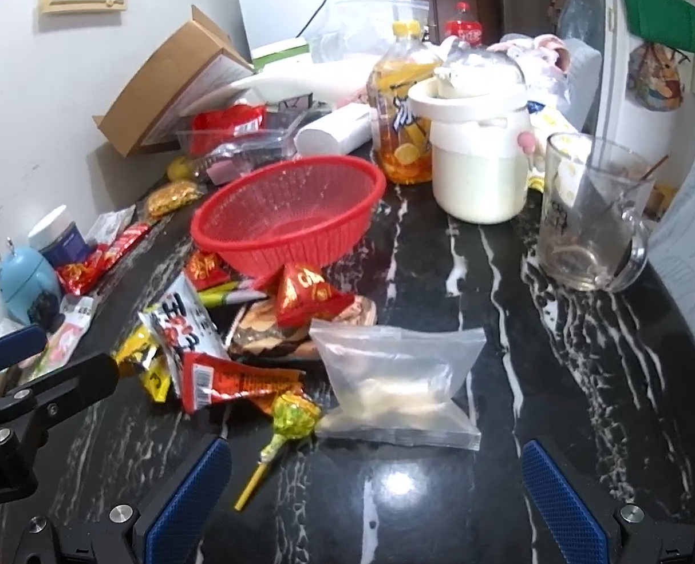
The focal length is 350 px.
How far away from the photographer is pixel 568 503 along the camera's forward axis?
0.204ft

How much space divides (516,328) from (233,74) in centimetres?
62.1

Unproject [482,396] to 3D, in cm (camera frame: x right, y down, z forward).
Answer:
(8.0, 6.7, 19.1)

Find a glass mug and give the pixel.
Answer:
[585,219]

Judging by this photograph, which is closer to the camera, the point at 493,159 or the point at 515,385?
the point at 515,385

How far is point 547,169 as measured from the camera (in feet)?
0.71

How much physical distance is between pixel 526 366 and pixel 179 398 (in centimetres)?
24.4

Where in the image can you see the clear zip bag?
(399, 385)

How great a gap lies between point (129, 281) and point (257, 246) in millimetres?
238

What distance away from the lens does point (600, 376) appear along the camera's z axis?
18.2 cm

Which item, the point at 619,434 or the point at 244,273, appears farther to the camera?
the point at 244,273

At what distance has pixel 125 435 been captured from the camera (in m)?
0.21

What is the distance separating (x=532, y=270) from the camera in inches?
10.56

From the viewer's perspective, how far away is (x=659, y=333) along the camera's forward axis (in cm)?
19.4

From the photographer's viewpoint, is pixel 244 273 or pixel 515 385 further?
pixel 244 273

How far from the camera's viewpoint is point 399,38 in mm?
320

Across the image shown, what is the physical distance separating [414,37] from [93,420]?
0.48 metres

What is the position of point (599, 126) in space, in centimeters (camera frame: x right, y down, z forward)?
(133.8, -93.1, 144.2)

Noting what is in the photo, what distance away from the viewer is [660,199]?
1.27m
